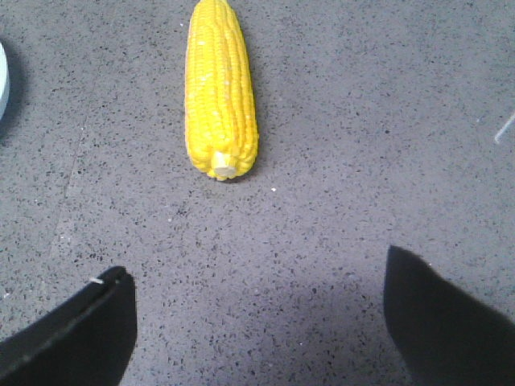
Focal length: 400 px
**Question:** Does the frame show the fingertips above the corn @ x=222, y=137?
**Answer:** No.

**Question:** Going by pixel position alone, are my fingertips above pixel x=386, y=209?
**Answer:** No.

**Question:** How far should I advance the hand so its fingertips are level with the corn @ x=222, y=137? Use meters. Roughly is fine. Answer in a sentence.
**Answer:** Along the tool axis, the corn sits beyond the tool tip by 0.15 m.

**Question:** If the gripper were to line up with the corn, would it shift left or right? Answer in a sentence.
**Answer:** For alignment with the corn, the direction of travel is left.

